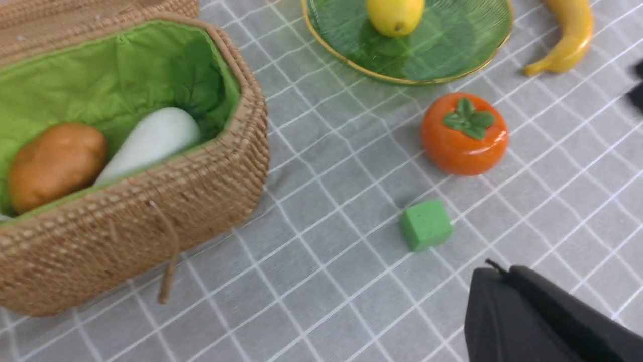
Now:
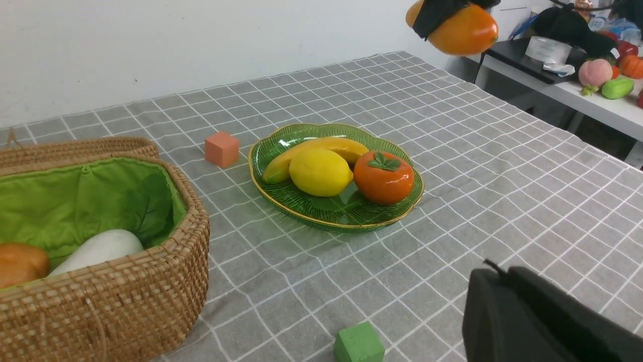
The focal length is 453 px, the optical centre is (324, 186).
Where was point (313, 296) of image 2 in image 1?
[377, 164]
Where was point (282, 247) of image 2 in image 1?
[343, 105]
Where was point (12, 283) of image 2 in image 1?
[74, 173]
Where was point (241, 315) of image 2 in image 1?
[305, 187]
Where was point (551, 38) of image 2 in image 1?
out of view
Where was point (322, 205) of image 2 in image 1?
[387, 53]
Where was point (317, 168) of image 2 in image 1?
[383, 7]
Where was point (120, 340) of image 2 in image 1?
[190, 225]
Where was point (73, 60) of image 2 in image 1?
out of view
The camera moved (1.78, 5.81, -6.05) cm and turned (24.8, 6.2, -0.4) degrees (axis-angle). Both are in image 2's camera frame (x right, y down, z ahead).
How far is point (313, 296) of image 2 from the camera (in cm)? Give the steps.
In image 1: (377, 164)
Lens distortion: small
Corrected for the turn = (377, 164) rotated by (-24.8, -6.2, 0.4) degrees = (329, 369)
Disparity in y = 369 - 296 = 73 px
Pixels from centre = 369 - 186 = 183 px
Depth = (focal length * move down - pixels from centre * move ahead) / disparity = (453 * 5.81 - 183 * (-6.05)) / 73 = (2631.93 - (-1107.15)) / 73 = 3739.08 / 73 = 51.2 cm
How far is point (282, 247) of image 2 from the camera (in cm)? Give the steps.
In image 1: (343, 105)
Lens distortion: small
Corrected for the turn = (343, 105) rotated by (-24.8, -6.2, 0.4) degrees = (293, 305)
Disparity in y = 305 - 247 = 58 px
Pixels from centre = 305 - 186 = 119 px
Depth = (focal length * move down - pixels from centre * move ahead) / disparity = (453 * 5.81 - 119 * (-6.05)) / 58 = (2631.93 - (-719.95)) / 58 = 3351.88 / 58 = 57.8 cm
